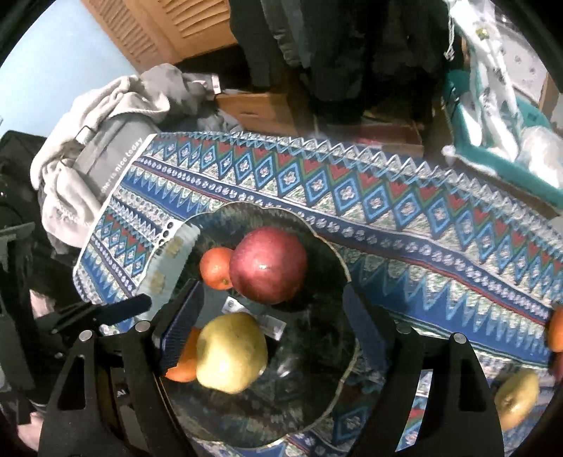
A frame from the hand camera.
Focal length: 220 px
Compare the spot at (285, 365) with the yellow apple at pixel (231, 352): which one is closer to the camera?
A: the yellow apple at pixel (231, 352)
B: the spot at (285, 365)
A

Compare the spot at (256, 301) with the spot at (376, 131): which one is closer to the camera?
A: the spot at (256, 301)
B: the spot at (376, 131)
A

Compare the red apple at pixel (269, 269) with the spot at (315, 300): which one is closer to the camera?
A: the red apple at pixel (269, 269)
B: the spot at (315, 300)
A

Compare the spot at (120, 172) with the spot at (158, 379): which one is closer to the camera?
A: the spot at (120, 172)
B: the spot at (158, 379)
B

